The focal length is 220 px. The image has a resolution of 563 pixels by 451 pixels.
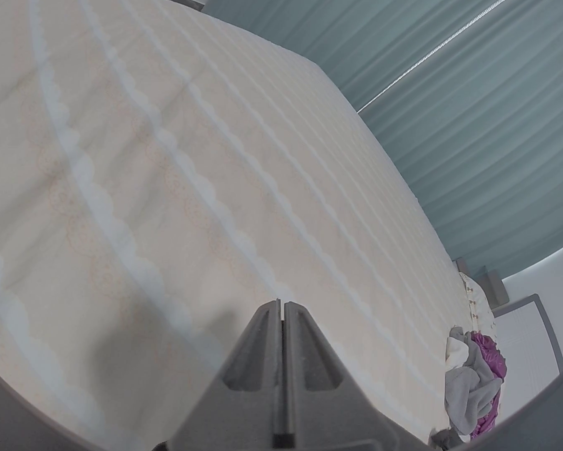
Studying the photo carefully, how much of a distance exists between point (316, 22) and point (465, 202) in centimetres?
164.5

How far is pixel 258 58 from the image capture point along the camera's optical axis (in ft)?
1.364

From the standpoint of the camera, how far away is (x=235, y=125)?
0.798 feet

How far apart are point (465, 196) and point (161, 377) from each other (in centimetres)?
174.3

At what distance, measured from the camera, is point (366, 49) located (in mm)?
1060

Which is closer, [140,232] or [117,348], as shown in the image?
[117,348]

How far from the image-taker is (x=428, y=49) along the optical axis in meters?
0.887

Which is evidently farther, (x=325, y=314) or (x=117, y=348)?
(x=325, y=314)

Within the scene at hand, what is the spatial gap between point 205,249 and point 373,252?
289 mm

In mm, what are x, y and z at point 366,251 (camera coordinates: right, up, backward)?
(137, -44, -337)

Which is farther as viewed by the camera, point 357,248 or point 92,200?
point 357,248

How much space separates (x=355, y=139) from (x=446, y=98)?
0.980 meters

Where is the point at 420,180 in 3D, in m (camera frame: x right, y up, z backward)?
(0.955, 0.283, -1.297)

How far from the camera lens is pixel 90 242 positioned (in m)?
0.103

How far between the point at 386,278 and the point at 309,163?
0.766 feet

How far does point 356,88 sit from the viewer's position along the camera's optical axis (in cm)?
120.9

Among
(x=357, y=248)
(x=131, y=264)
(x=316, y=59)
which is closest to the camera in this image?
(x=131, y=264)

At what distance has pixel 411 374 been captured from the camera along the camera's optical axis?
278 mm

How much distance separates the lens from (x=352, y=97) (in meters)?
1.249

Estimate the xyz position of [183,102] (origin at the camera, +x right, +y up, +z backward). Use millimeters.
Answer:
(-108, 131, -199)

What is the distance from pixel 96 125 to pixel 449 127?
63.42 inches

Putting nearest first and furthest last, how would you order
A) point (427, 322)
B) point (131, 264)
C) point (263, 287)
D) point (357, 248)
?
point (131, 264), point (263, 287), point (357, 248), point (427, 322)

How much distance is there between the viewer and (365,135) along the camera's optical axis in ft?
2.695
